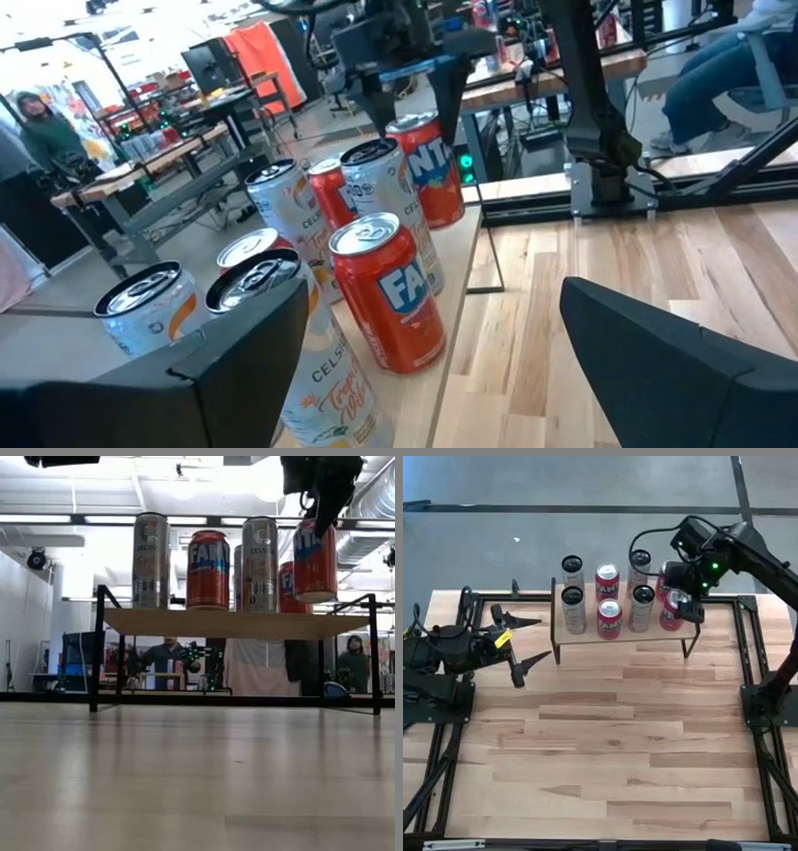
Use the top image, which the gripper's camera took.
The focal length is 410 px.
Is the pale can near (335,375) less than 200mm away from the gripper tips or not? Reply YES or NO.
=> YES.
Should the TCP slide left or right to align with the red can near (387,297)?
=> left
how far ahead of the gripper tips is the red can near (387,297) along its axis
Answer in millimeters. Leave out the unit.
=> 153
